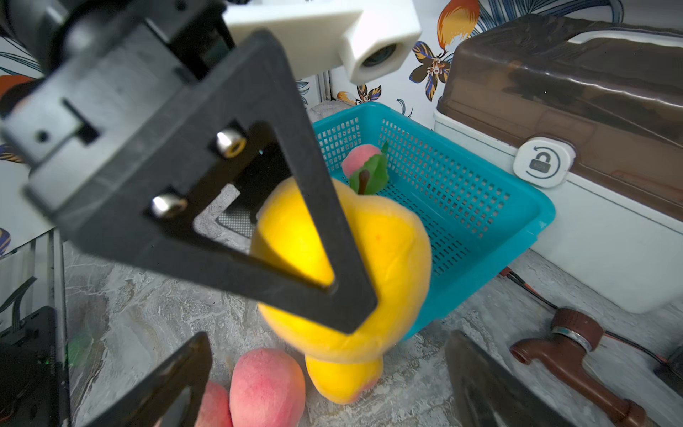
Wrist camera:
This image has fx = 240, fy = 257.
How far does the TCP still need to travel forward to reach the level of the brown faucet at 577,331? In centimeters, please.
about 10.9 centimeters

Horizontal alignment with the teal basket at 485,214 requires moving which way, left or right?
right

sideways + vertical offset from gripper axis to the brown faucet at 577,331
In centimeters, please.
right by 25.5 centimeters and down by 12.9 centimeters

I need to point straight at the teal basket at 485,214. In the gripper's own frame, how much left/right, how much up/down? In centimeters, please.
right by 21.8 centimeters and down by 7.1 centimeters

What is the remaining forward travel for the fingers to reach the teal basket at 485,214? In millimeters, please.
about 242 millimeters

